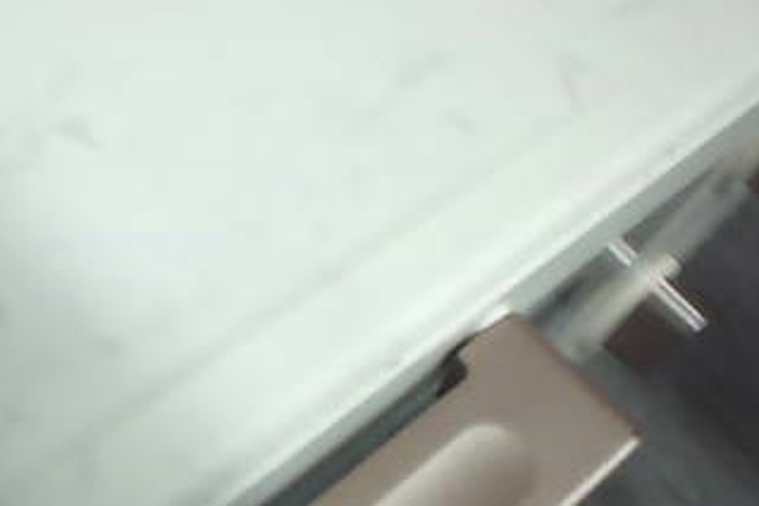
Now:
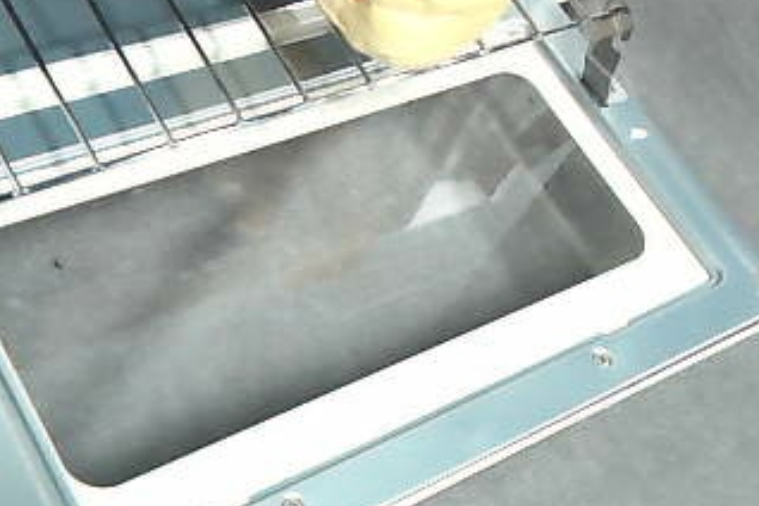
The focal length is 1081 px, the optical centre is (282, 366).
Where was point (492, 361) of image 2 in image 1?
out of view
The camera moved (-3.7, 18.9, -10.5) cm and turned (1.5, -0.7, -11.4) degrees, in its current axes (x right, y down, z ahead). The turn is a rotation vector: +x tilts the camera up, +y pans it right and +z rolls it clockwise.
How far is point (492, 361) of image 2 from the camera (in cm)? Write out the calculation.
Same point in image 1: out of view, so can't triangulate
Estimated depth ~ 34.2 cm
